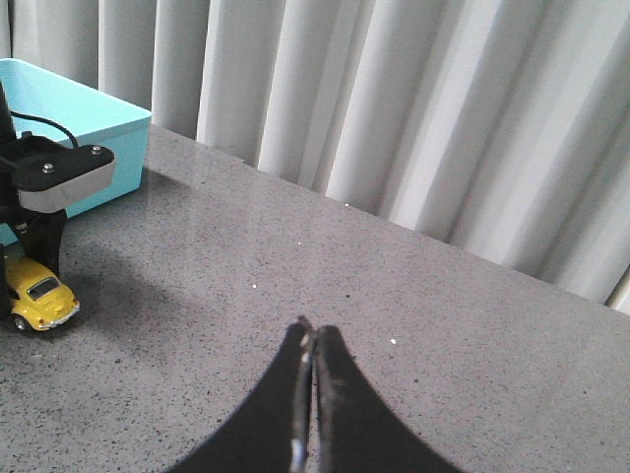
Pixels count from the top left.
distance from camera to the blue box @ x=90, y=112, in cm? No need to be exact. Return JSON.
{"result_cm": 61}
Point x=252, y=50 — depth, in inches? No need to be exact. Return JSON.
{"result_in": 27}
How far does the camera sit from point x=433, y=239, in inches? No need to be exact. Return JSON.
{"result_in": 27}
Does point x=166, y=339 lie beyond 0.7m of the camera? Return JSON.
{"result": false}
